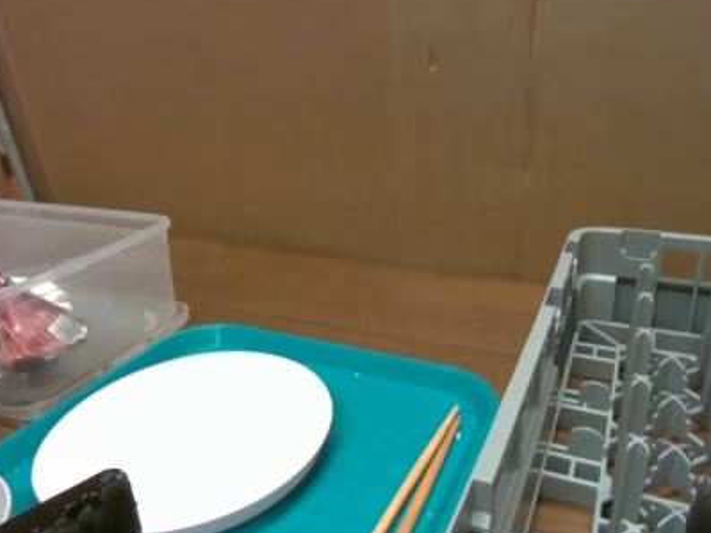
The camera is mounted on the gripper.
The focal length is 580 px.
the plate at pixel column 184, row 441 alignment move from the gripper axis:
left by 0.156 m, down by 0.186 m
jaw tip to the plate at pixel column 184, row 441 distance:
0.344 m
